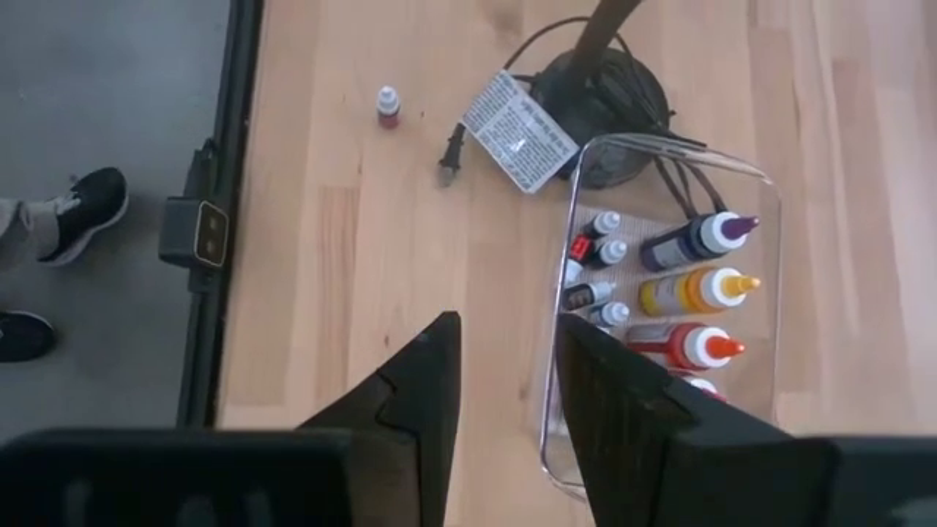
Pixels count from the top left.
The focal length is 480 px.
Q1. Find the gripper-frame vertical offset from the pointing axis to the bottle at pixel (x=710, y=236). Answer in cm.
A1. Go 4 centimetres down.

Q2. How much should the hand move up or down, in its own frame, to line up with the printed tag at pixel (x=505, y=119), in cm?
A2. The gripper should go 3 centimetres up.

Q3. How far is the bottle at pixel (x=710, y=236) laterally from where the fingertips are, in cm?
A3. That's 16 centimetres to the right.

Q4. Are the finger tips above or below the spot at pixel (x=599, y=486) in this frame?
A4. In the frame, the finger tips are above the spot at pixel (x=599, y=486).

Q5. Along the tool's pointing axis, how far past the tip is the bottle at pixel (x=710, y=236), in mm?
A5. Looks like 224 millimetres.

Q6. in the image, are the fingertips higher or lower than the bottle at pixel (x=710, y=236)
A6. The fingertips are lower in the image.

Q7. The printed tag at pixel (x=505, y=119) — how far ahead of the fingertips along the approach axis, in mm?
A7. 319 millimetres ahead.

